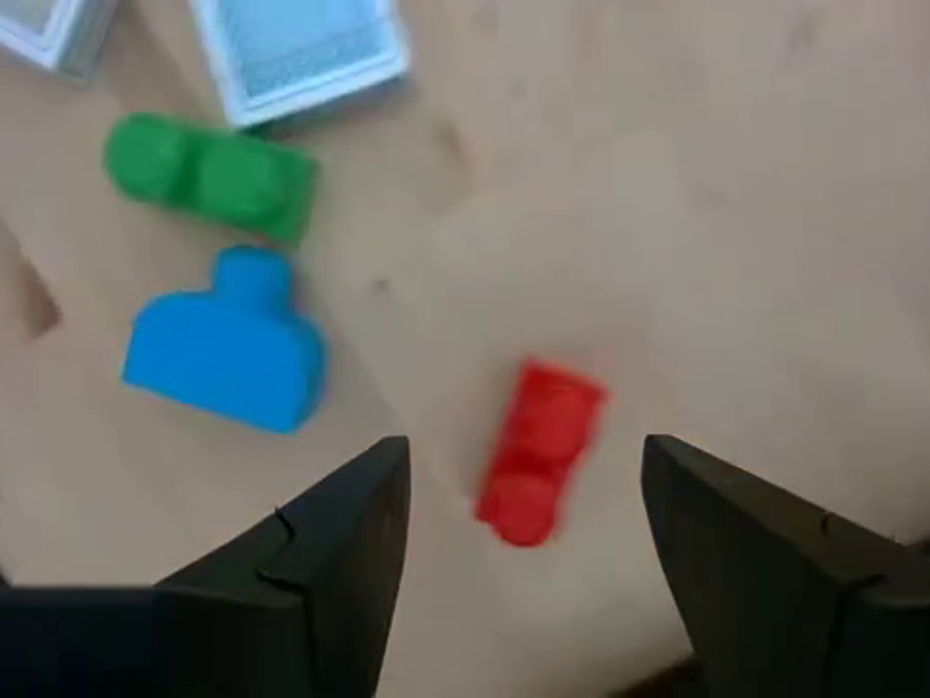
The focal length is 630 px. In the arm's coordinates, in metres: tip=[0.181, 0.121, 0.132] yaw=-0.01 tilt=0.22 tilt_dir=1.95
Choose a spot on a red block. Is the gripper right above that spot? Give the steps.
Red block: at (558, 400)
Spot straight below the gripper: (521, 348)
Error right in the picture ≈ 0.013 m
Error up in the picture ≈ -0.015 m
Picture right, in the arm's axes = (cos(yaw), sin(yaw)) = (cos(-0.01), sin(-0.01)) = (1.000, -0.010)
Picture up, in the arm's axes = (-sin(yaw), cos(yaw)) = (0.010, 1.000)
Move = error right × picture right + error up × picture up = 0.013 × (1.000, -0.010) + (-0.015) × (0.010, 1.000) = (0.013, -0.015) m
Goal = tip + move = (0.181, 0.121) + (0.013, -0.015) = (0.194, 0.106) m
Distance to move = √(0.013² + (-0.015)²) = 0.01985 m
Lined up (within 0.02 m)? 0.01985 < 0.02, so yes
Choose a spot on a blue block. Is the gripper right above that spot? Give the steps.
Blue block: at (225, 351)
Spot straight below the gripper: (521, 348)
Error right in the picture ≈ -0.101 m
Error up in the picture ≈ 0.002 m
Picture right, in the arm's axes = (cos(yaw), sin(yaw)) = (cos(-0.01), sin(-0.01)) = (1.000, -0.010)
Picture up, in the arm's axes = (-sin(yaw), cos(yaw)) = (0.010, 1.000)
Move = error right × picture right + error up × picture up = -0.101 × (1.000, -0.010) + 0.002 × (0.010, 1.000) = (-0.101, 0.003) m
Goal = tip + move = (0.181, 0.121) + (-0.101, 0.003) = (0.080, 0.124) m
Distance to move = √((-0.101)² + 0.003²) = 0.101 m
Lined up (within 0.02 m)? 0.101 ≥ 0.02, so no
